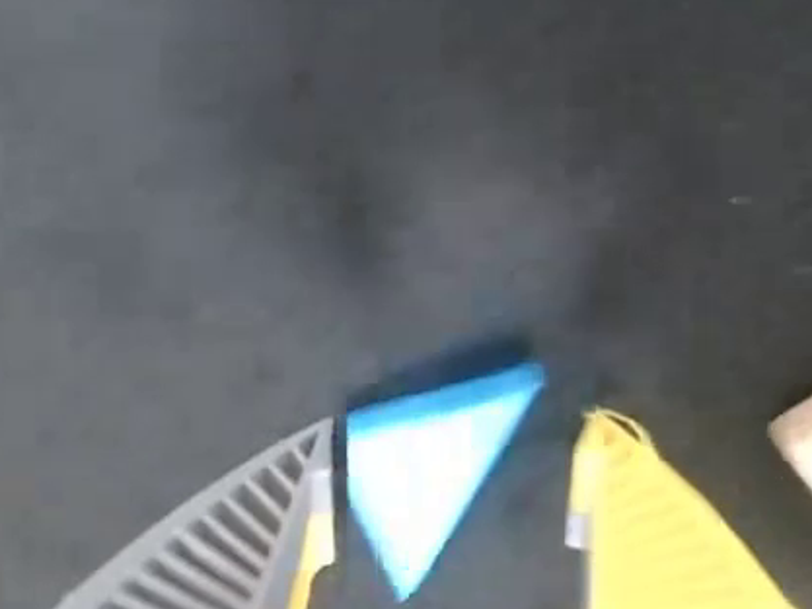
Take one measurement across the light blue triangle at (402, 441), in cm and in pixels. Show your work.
True size ~ 2.3 cm
Edge pixels: (354, 412), (478, 488)
Apparent size = sqrt((478 - 354)**2 + (488 - 412)**2) = 145 px
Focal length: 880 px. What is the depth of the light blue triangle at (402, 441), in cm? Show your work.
Distance = focal length * true size / apparent size = 880 * 2.3 / 145 = 14.0 cm
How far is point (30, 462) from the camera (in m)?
0.151
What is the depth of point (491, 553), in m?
0.158
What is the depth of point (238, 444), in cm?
14.9
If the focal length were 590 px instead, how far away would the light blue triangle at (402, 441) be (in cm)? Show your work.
Distance = focal length * true size / apparent size = 590 * 2.3 / 145 = 9.4 cm
